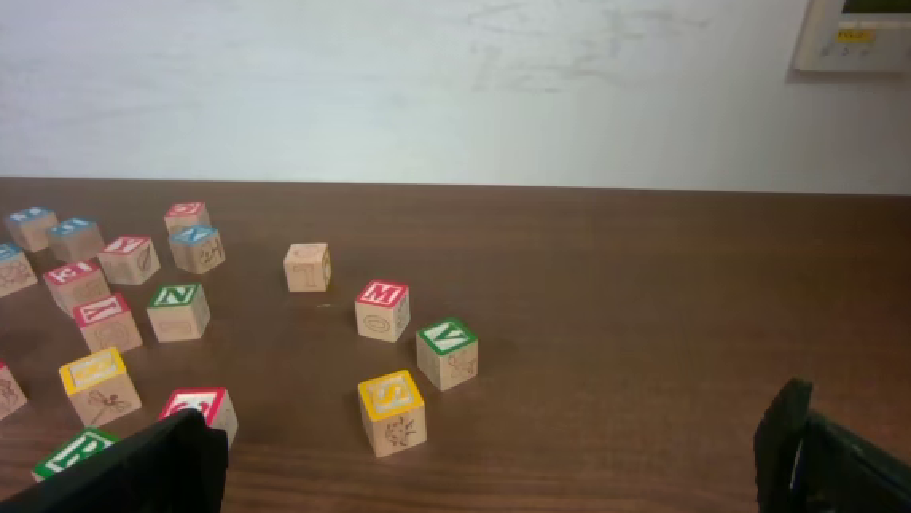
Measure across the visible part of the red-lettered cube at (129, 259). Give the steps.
Physical size ≈ 4.2 cm
Edges: (120, 238), (140, 284)
Size in pixels = √((140 − 120)² + (284 − 238)²) = 50 px
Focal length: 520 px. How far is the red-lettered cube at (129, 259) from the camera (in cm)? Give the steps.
Distance = focal length × physical size ÷ size in pixels = 520 × 4.2 ÷ 50 = 43.7 cm
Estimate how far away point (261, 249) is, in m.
0.490
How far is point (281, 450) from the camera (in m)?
0.294
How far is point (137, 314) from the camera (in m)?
0.400
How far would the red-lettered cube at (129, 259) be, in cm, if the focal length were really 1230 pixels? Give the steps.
Distance = focal length × physical size ÷ size in pixels = 1230 × 4.2 ÷ 50 = 103.3 cm
